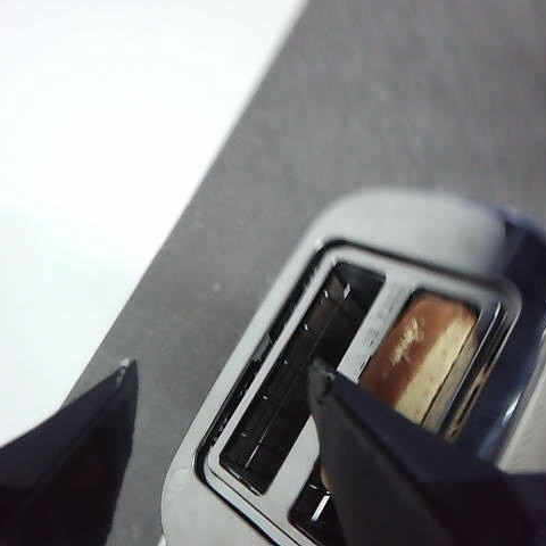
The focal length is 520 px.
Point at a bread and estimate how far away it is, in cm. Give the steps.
Location: (416, 354)
Edges: (391, 331), (451, 370)
Size in pixels = √((451 - 391)² + (370 - 331)²) = 72 px
Actual size ≈ 3.7 cm
Distance from the camera = focal length × actual size / size in pixels = 520 × 3.7 / 72 = 26.7 cm
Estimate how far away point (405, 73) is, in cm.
60.9
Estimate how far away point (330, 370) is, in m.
0.124
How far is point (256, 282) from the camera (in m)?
0.584
